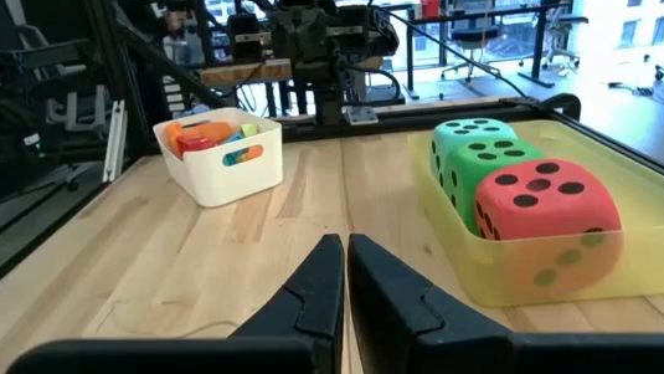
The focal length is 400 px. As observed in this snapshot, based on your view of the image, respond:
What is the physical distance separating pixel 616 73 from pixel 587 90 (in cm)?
37.9

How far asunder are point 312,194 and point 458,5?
13.604ft

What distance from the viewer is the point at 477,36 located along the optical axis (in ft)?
13.972

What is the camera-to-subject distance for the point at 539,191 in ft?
1.001

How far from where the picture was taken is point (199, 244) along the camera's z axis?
0.443 m

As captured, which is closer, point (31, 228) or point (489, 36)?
point (31, 228)

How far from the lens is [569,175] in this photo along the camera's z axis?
1.028 feet

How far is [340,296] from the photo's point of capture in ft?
0.238

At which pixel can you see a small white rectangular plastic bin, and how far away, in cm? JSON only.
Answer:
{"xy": [222, 179], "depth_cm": 50.8}

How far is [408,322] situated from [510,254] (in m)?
0.252

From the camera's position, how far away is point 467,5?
4044mm

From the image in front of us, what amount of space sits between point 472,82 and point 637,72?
1443 mm

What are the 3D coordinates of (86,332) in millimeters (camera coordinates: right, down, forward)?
(-207, 122, 328)

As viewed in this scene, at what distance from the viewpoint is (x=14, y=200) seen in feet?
8.944

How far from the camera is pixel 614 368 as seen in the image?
0.119 ft

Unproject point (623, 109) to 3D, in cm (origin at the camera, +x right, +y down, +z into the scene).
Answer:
(230.6, -60.9, 329.0)

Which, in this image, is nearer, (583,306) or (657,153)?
(583,306)

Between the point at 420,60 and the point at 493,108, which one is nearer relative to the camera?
the point at 493,108
